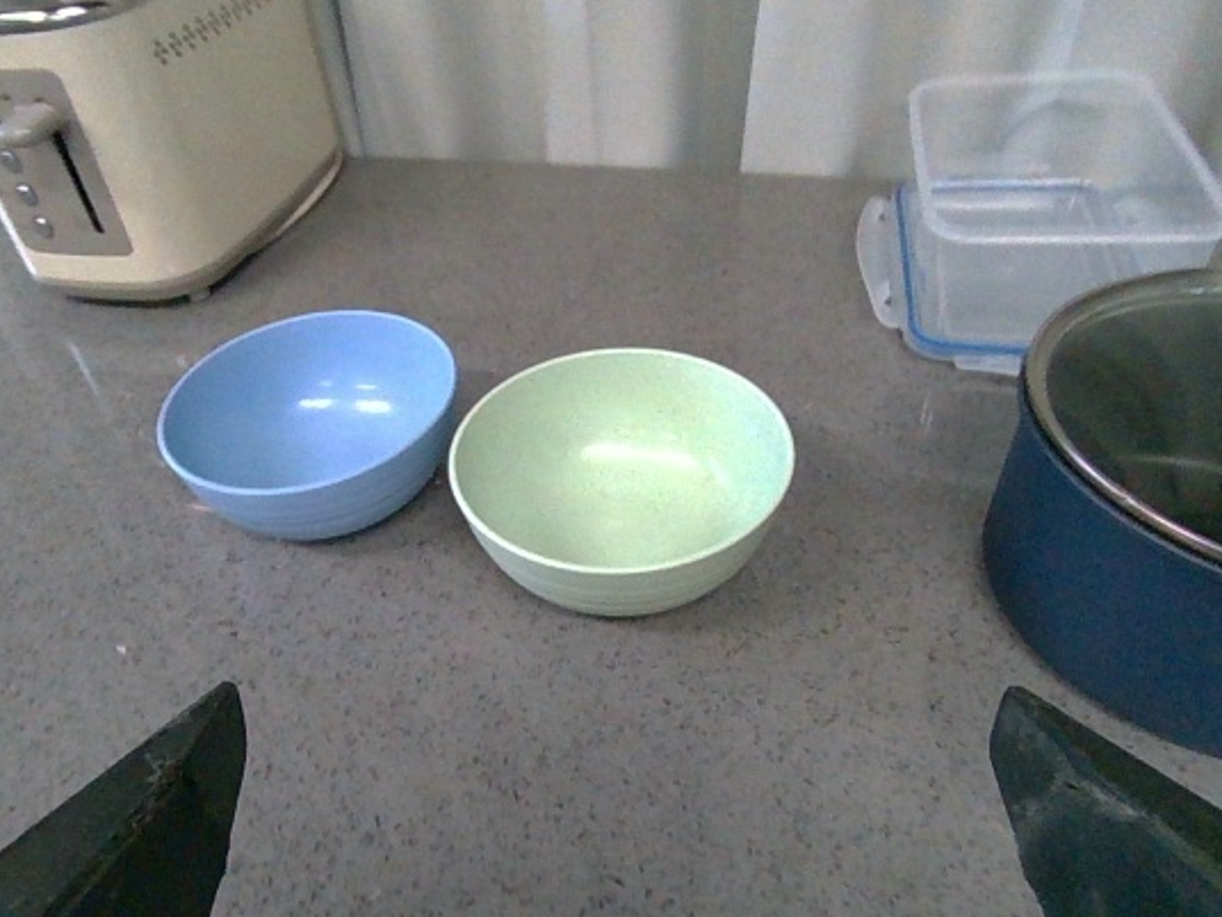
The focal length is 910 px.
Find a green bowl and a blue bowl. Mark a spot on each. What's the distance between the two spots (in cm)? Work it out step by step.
Green bowl: at (621, 477), depth ≈ 40.6 cm
Blue bowl: at (306, 427), depth ≈ 44.5 cm
Gap across the image ≈ 15.2 cm
Depth gap = 44.5 - 40.6 = 3.9 cm
Distance = √(gap across the image² + depth gap²) = √(15.2² + 3.9²) = 15.7 cm
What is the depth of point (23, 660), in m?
0.371
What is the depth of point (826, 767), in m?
0.303
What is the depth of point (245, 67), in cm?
57.0
